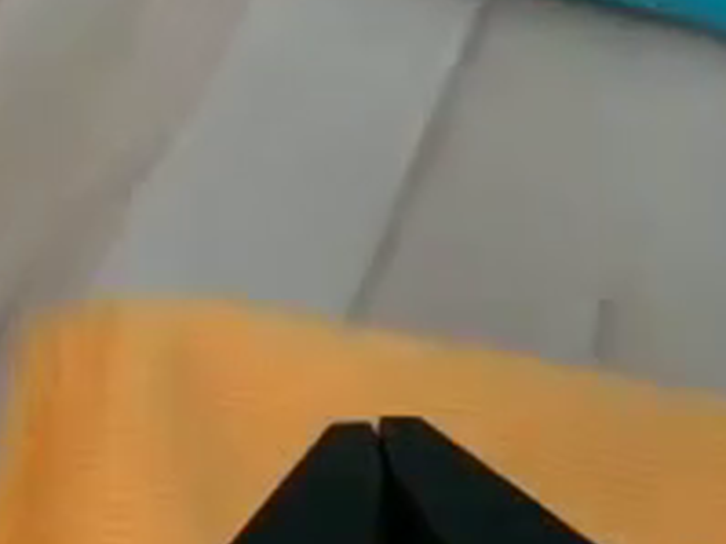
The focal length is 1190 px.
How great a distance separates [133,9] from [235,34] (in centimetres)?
2.1

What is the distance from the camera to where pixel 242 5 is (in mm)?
244

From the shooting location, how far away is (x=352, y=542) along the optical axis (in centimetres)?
7.9

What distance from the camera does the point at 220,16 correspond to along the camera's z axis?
24.1cm

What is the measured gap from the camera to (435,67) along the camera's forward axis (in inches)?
9.81

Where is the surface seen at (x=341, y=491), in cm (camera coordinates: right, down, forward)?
(-0.2, 1.6, 8.8)

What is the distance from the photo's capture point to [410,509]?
0.285 ft

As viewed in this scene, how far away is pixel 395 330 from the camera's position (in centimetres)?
21.8

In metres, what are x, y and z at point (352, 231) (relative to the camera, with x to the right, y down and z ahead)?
(-0.003, -0.008, 0.225)

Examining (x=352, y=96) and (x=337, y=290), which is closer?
(x=337, y=290)

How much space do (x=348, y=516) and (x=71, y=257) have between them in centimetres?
13.6

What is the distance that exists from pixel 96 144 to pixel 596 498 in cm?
11.0

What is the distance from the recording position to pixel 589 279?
23.4 centimetres

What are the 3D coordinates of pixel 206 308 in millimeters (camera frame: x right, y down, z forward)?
(-28, 6, 207)

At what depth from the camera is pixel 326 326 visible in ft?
0.67

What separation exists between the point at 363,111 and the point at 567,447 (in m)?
0.09

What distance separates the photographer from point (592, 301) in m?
0.23

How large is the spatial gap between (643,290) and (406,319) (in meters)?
0.05
